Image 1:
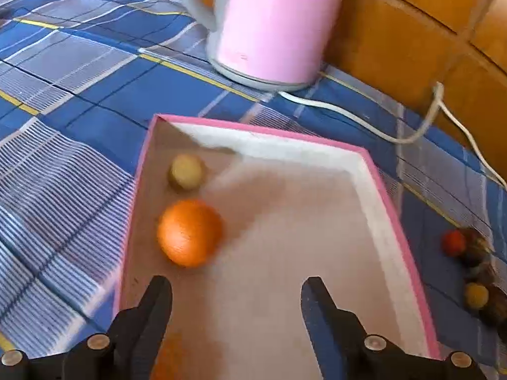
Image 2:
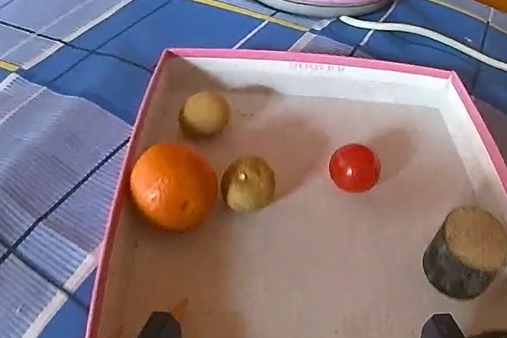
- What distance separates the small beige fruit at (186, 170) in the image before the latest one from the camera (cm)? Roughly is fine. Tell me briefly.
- About 21 centimeters.
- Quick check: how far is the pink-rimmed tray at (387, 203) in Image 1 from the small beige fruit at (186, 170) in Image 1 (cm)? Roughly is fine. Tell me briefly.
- I'd say 16 centimeters.
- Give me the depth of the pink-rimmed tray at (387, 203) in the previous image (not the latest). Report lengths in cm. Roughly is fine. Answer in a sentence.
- The camera is 22 centimeters from the pink-rimmed tray at (387, 203) in the previous image (not the latest).
